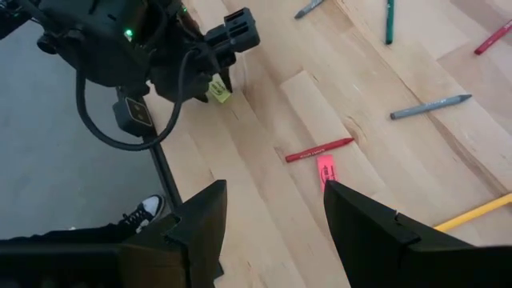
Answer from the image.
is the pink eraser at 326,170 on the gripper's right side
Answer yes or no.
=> Yes
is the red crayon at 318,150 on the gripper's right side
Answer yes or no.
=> Yes
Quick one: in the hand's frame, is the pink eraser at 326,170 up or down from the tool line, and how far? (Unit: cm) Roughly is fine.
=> 8 down
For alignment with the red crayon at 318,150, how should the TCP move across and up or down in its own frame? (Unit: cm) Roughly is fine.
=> 7 right; 6 down
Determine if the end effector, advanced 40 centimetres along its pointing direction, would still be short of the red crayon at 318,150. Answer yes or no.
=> No
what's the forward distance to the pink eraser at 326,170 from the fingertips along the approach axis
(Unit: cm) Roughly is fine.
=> 19
